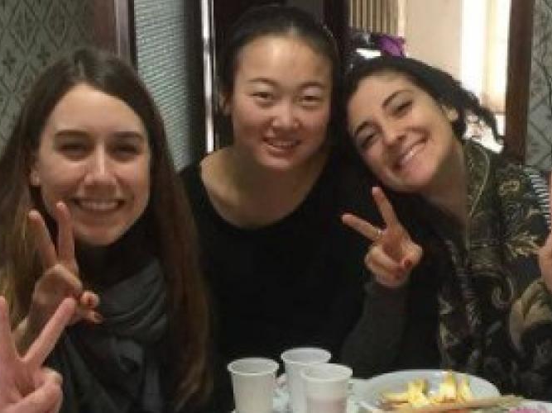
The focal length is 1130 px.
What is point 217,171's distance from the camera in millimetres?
2039

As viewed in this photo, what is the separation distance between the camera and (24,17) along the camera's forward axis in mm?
2977

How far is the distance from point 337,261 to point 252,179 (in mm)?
210

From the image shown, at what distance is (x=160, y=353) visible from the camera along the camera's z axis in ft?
5.60

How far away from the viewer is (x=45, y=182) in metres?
1.59

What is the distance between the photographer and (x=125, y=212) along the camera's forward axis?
1.60m

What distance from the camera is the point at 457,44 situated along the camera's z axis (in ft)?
22.8

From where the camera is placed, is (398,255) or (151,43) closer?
(398,255)

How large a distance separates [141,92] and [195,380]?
0.44 m

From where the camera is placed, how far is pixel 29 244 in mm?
1555

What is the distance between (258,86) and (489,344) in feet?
1.88

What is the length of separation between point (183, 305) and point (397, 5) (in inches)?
207

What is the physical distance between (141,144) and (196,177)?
460 mm

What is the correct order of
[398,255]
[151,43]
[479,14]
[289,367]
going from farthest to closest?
1. [479,14]
2. [151,43]
3. [398,255]
4. [289,367]

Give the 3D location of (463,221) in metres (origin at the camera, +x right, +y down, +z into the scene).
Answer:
(0.32, 0.03, 1.91)

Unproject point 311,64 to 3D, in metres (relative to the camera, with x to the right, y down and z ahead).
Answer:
(0.06, -0.23, 1.86)

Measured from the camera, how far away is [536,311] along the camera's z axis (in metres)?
1.80

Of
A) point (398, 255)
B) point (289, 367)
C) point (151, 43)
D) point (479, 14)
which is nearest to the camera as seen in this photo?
point (289, 367)

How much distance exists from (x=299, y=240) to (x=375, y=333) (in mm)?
239

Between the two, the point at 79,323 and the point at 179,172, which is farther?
the point at 179,172

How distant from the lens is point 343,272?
2.01 meters

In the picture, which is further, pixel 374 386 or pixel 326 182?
pixel 326 182

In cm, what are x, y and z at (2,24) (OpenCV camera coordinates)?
(-69, -46, 289)
